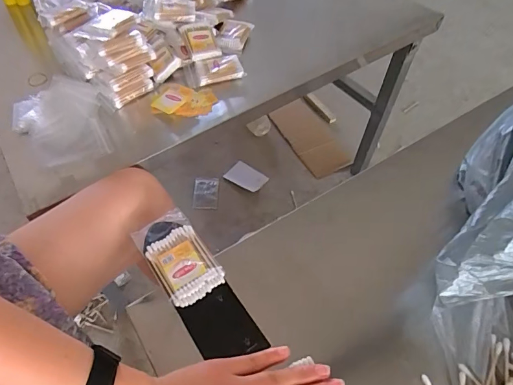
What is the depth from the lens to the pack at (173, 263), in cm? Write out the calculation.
Edge pixels: (154, 220), (204, 297)
Physical span across the view ≈ 10.1 cm
Apparent span = √((204 - 154)² + (297 - 220)²) = 92 px
Focal length ≈ 380 px
Depth = focal length · physical span / apparent span = 380 · 10.1 / 92 = 41.7 cm
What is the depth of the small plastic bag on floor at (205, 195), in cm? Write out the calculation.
Edge pixels: (206, 178), (205, 209)
Physical span across the view ≈ 8.7 cm
Apparent span = √((206 - 205)² + (209 - 178)²) = 31 px
Depth = focal length · physical span / apparent span = 380 · 8.7 / 31 = 106.6 cm
